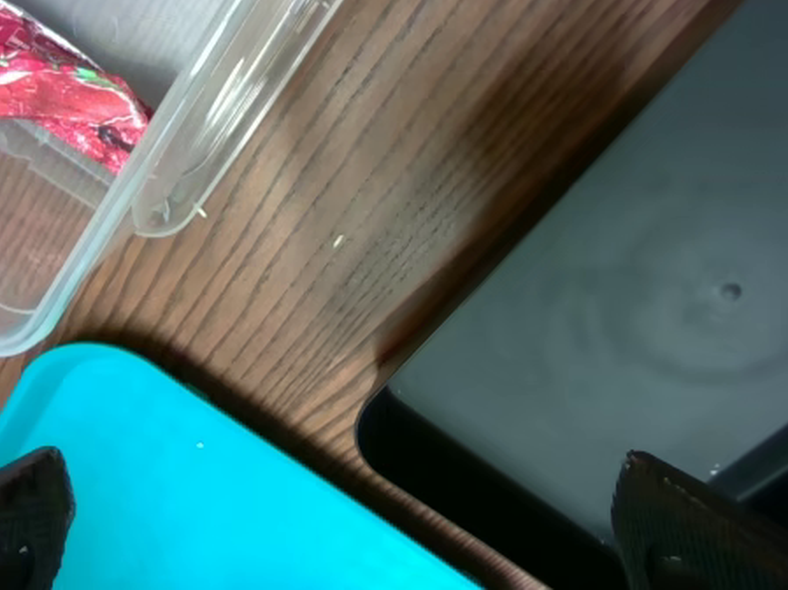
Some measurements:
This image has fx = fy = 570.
Which side should I shove the teal tray near (x=206, y=513) from, right or left, so it slides out of the frame across the more distant side edge? left
After turning this image 90 degrees to the right, is the teal tray near (x=206, y=513) in the bottom or top half? top
